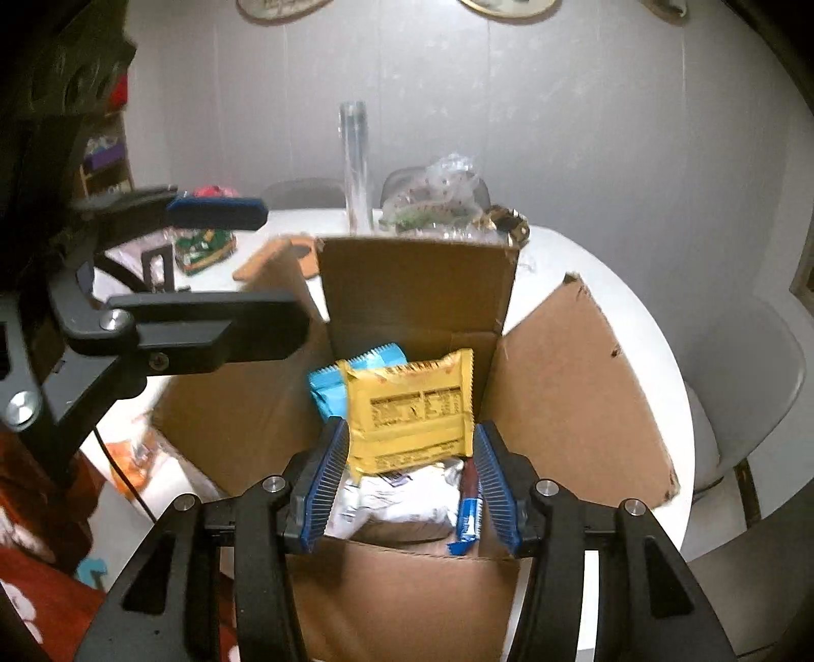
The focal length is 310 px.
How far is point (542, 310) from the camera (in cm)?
18.8
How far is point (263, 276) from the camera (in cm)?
16.1
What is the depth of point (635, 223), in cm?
97.1
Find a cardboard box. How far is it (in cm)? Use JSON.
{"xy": [558, 385], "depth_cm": 14.9}
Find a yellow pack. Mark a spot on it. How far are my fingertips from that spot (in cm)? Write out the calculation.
Where the fingertips would meet: pixel (408, 432), depth: about 12.9 cm
Yellow pack: pixel (408, 414), depth: about 20.3 cm
Forward = object depth - fingertip depth = 20.3 - 12.9 = 7.4 cm
Right of the fingertips: about 0.0 cm
Down from the fingertips: about 0.9 cm
Straight-line distance = sqrt(forward^2 + right^2 + down^2) = sqrt(7.4^2 + 0.0^2 + 0.9^2) = 7.5 cm
